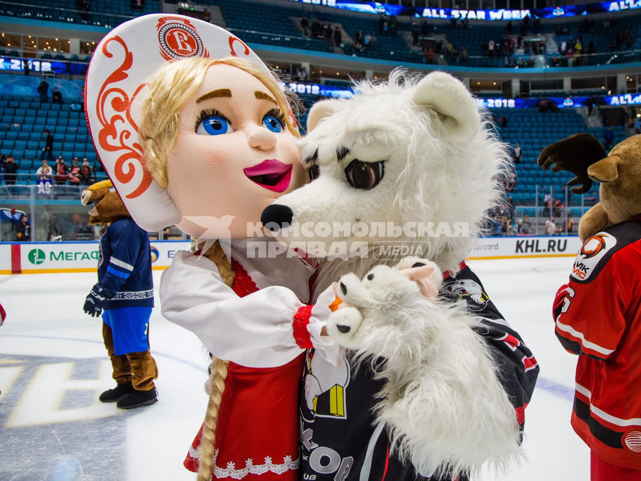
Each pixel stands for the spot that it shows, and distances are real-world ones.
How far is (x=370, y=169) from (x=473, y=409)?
448 mm

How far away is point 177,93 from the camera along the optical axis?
979 mm

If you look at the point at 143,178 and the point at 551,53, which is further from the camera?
the point at 551,53

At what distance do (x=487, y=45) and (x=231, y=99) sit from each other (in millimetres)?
23508

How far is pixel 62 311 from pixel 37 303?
564 millimetres

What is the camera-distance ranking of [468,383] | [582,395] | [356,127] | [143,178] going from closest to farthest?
[468,383], [356,127], [143,178], [582,395]

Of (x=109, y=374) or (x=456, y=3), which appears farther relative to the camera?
(x=456, y=3)

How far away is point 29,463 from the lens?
211 centimetres

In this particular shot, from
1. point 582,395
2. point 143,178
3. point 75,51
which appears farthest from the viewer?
point 75,51

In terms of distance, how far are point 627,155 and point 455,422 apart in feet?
3.94

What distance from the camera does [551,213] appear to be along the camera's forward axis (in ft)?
33.9

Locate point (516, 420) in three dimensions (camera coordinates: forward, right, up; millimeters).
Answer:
(755, 339, -311)

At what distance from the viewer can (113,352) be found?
9.02ft

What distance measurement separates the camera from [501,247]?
1003cm

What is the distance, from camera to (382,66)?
19.4m

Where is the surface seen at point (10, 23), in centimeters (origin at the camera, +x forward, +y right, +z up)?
(1471, -1030, 721)

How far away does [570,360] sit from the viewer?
3.34m

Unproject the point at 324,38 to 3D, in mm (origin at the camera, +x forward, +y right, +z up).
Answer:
(19124, 182, 8769)

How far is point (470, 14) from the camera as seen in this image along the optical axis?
21886 millimetres

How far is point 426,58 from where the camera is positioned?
19.6 m

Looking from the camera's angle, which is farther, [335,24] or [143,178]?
[335,24]

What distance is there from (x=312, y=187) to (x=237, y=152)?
0.21 meters

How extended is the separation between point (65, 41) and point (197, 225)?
60.4 ft
